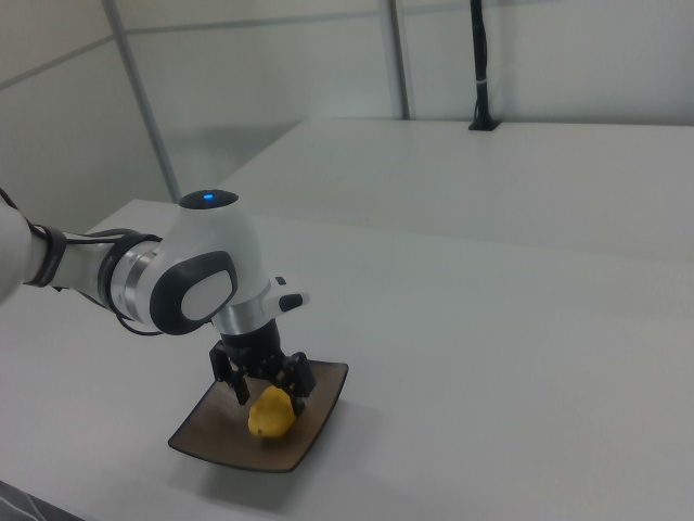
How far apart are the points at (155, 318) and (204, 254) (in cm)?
8.7
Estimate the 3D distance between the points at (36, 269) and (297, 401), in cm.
38.9
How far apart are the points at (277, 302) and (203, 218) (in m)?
0.157
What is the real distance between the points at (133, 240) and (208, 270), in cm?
11.1
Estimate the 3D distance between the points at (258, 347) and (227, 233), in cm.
17.5
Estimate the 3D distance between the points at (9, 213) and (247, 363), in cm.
38.0
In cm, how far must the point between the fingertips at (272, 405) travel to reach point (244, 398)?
4.5
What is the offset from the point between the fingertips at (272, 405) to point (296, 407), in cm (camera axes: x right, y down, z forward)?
3.7, -0.5, -3.7
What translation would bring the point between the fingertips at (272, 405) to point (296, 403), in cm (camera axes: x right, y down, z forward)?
3.8, -1.2, -3.9
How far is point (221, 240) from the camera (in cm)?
74.9
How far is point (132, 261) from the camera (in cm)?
73.1
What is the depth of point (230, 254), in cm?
76.2
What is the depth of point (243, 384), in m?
0.959
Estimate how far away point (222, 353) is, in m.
0.920
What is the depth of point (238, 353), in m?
0.853
